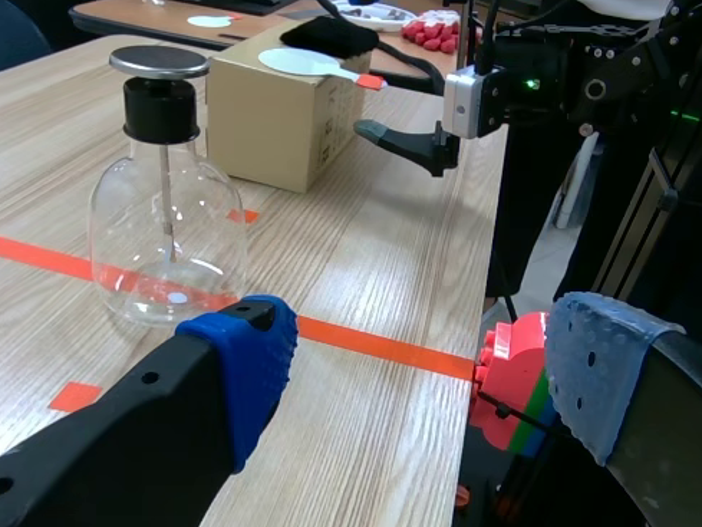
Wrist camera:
- How far is pixel (109, 207) from where the picture was taken (mm)?
= 320
- Camera distance of pixel (115, 43) (mm)?
= 829
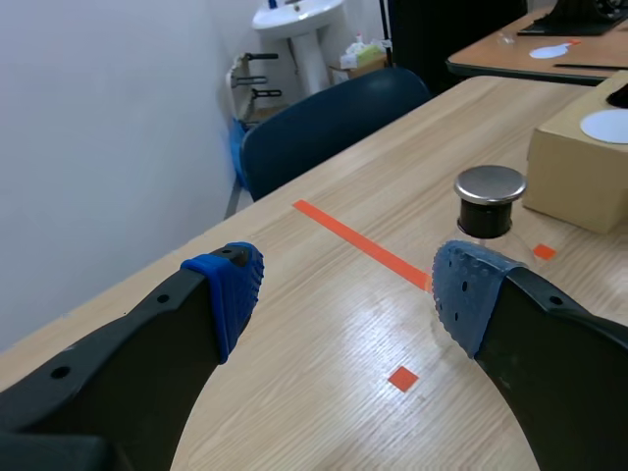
- How far is pixel (487, 226) from where the picture was taken (mm)?
= 287
- Camera distance of pixel (587, 212) (mm)?
= 416
